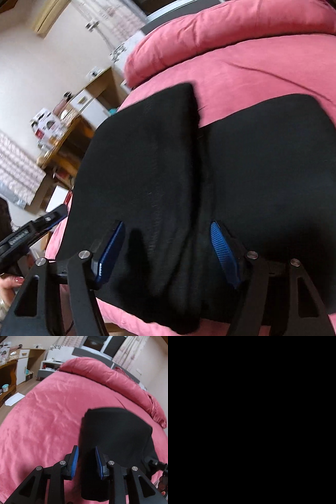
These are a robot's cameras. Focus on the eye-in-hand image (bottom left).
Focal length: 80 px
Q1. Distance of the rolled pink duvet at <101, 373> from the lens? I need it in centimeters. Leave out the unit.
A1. 59.1

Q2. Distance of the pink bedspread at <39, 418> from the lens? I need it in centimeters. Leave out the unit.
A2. 19.6

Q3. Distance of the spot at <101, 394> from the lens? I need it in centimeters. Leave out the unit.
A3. 45.4

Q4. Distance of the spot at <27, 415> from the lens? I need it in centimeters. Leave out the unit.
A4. 18.9

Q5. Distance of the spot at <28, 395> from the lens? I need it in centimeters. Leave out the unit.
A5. 26.2

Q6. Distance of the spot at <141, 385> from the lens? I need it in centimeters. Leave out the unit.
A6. 171.4

